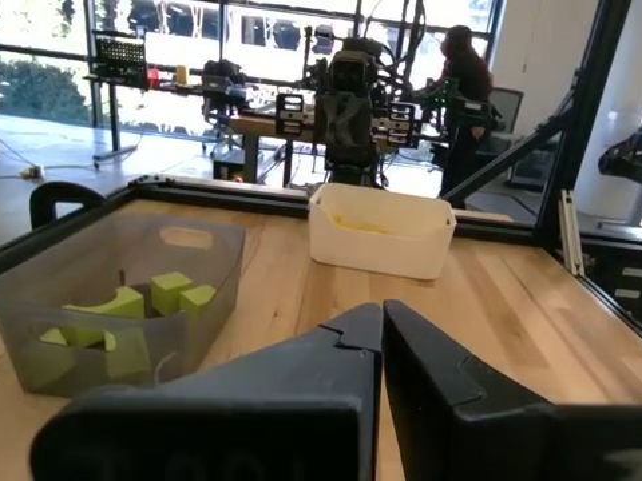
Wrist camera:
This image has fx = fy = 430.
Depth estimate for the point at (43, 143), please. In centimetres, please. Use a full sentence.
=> The point at (43, 143) is at a depth of 394.6 cm.
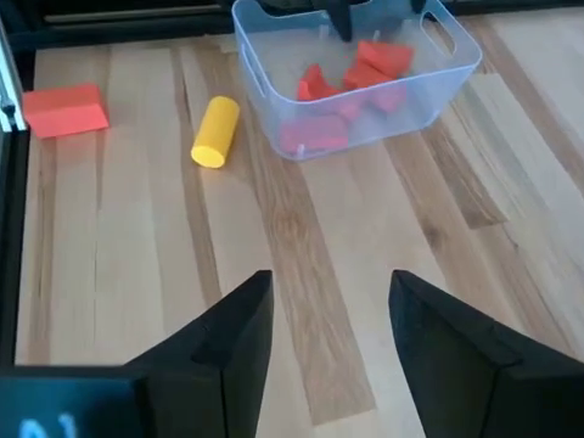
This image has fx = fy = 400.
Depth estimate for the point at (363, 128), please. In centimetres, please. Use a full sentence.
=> The point at (363, 128) is at a depth of 35.2 cm.
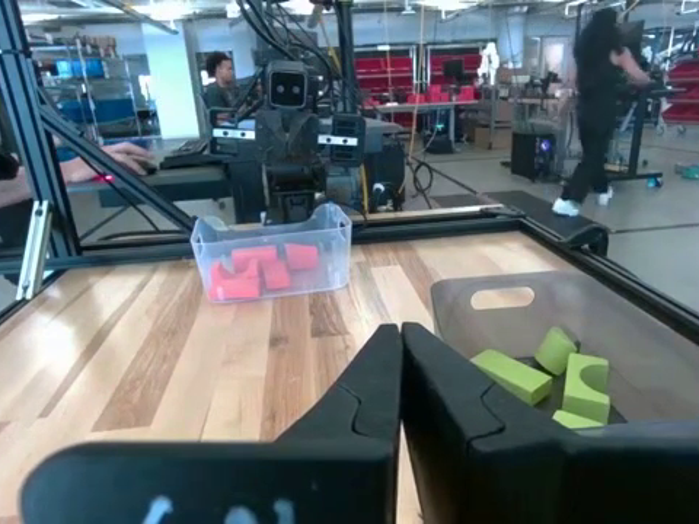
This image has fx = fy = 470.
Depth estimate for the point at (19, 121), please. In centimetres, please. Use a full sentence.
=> The point at (19, 121) is at a depth of 64.5 cm.
